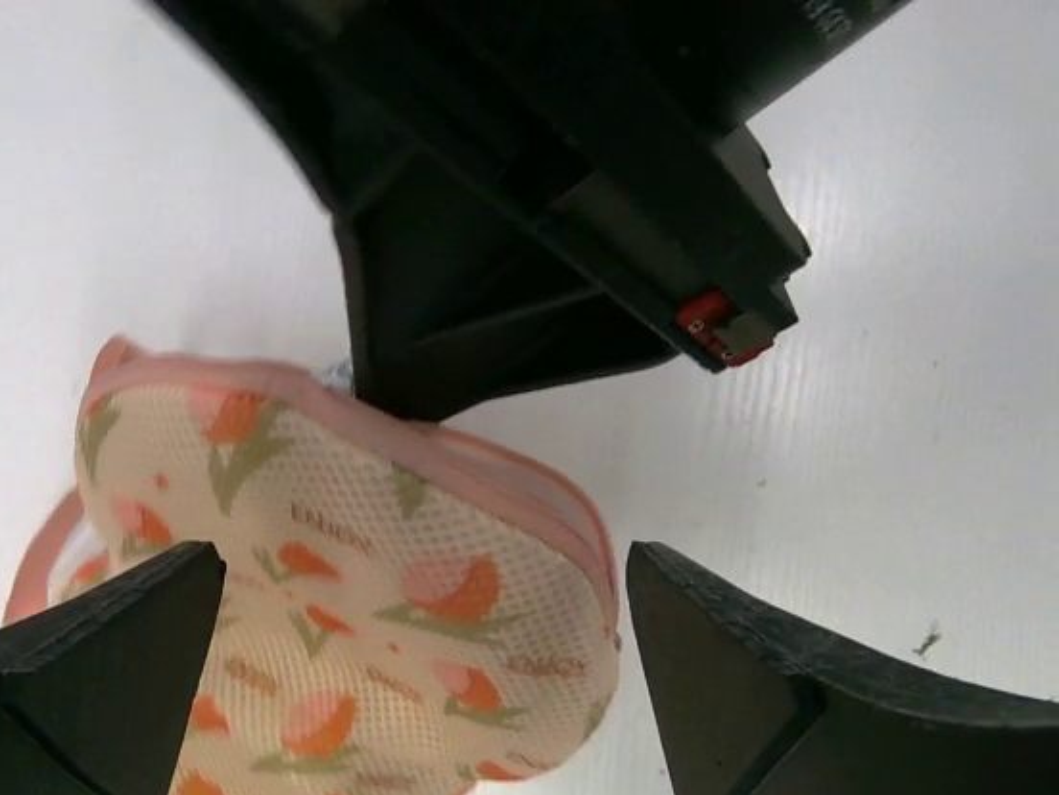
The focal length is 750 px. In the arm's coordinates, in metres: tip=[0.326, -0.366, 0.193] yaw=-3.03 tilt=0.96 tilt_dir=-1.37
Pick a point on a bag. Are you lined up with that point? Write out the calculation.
Bag: at (417, 644)
Where the gripper would land if it went straight down: (437, 549)
Error right in the image ≈ -0.011 m
Error up in the image ≈ -0.026 m
Image right, in the arm's axes = (cos(yaw), sin(yaw)) = (cos(-3.03), sin(-3.03)) = (-0.994, -0.111)
Image up, in the arm's axes = (-sin(yaw), cos(yaw)) = (0.111, -0.994)
Move = error right · image right + error up · image up = -0.011 · (-0.994, -0.111) + (-0.026) · (0.111, -0.994) = (0.008, 0.027) m
New position = tip + move = (0.326, -0.366) + (0.008, 0.027) = (0.334, -0.339) m
Distance to move = √(0.008² + 0.027²) = 0.028 m
Lined up (within 0.02 m)? 0.028 ≥ 0.02, so no
